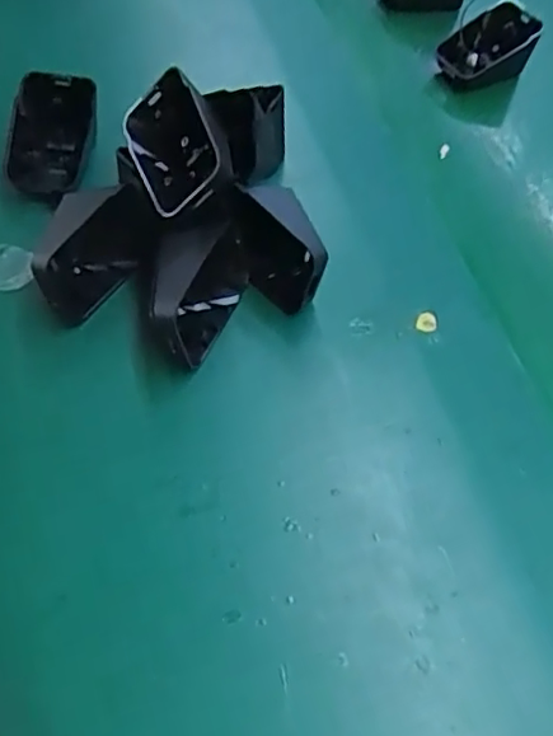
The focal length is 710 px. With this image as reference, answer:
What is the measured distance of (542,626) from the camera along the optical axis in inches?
11.20

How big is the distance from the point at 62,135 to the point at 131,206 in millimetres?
85

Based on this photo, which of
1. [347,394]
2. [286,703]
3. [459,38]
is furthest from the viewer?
[459,38]

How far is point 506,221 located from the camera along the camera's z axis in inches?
16.67

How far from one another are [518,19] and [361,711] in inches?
18.45

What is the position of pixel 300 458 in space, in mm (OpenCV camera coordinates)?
(11, 41, 323)

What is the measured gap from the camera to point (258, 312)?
369 mm

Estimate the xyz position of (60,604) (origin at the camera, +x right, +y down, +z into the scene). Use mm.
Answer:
(-85, 93, 279)

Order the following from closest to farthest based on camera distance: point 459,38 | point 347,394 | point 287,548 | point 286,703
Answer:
1. point 286,703
2. point 287,548
3. point 347,394
4. point 459,38

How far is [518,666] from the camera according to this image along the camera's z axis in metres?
0.275

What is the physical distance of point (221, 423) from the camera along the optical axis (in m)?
0.330

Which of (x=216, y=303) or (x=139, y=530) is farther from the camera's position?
(x=216, y=303)

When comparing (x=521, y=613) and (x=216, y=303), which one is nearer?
(x=521, y=613)

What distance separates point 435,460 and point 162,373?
0.443 feet

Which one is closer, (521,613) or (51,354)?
(521,613)

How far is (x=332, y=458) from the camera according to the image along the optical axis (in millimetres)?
324

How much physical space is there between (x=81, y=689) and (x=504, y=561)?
0.575 feet

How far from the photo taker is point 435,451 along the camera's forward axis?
327 millimetres

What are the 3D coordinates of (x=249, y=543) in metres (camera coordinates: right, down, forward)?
(-0.011, 0.074, 0.299)

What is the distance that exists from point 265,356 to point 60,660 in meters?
0.164

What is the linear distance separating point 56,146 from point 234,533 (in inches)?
10.11

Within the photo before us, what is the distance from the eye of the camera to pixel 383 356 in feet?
1.166

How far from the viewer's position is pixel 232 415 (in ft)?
1.093
